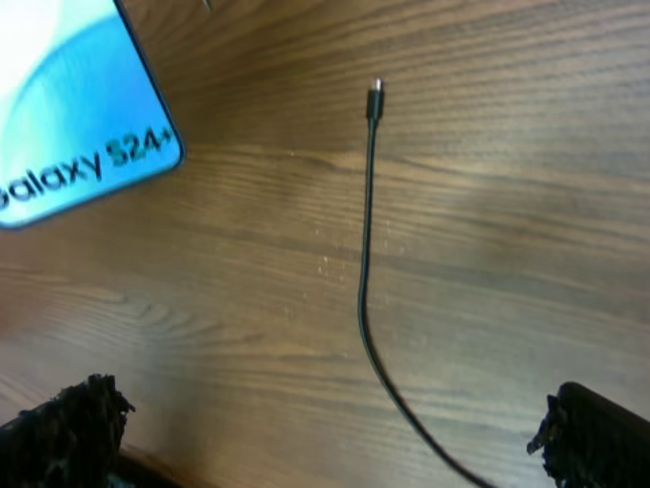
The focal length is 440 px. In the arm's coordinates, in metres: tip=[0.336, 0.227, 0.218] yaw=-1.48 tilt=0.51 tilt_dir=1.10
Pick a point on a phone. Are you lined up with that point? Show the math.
Phone: pixel (42, 122)
Spot straight below the gripper: (485, 244)
Offset right in the picture ≈ -0.121 m
Offset up in the picture ≈ 0.066 m
Picture right, in the arm's axes = (cos(yaw), sin(yaw)) = (cos(-1.48), sin(-1.48)) = (0.091, -0.996)
Picture up, in the arm's axes = (-sin(yaw), cos(yaw)) = (0.996, 0.091)
Move = offset right × picture right + offset up × picture up = -0.121 × (0.091, -0.996) + 0.066 × (0.996, 0.091) = (0.055, 0.127) m
Target = tip + move = (0.336, 0.227) + (0.055, 0.127) = (0.391, 0.354) m
Distance to move = √(0.055² + 0.127²) = 0.138 m
Lined up (within 0.02 m)? 0.138 ≥ 0.02, so no
